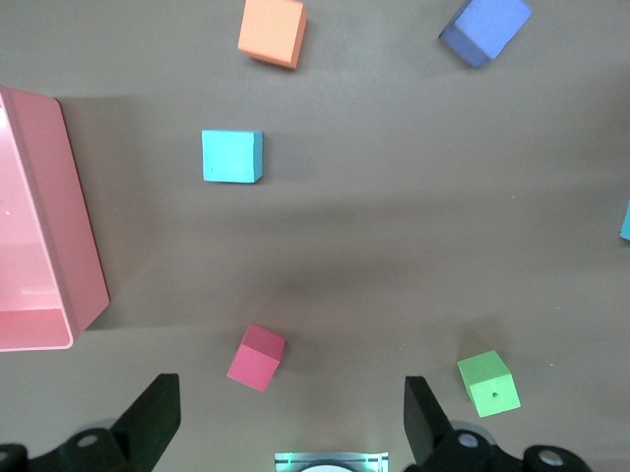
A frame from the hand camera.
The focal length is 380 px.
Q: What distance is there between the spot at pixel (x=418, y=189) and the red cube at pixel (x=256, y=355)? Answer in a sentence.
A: The distance from the spot at pixel (x=418, y=189) to the red cube at pixel (x=256, y=355) is 31.8 centimeters.
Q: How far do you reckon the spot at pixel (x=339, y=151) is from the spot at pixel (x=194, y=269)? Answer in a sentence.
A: distance from the spot at pixel (x=339, y=151) to the spot at pixel (x=194, y=269) is roughly 26.8 centimeters
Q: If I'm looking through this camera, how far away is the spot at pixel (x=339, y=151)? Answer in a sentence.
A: From the viewpoint of this photo, the spot at pixel (x=339, y=151) is 50.3 centimeters away.
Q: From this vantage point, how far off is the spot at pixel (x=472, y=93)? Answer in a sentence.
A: The camera sees the spot at pixel (x=472, y=93) at a depth of 47.8 centimeters.
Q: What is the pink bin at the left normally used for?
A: Holding or storing things
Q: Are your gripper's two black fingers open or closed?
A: Open
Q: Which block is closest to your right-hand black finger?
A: The green block
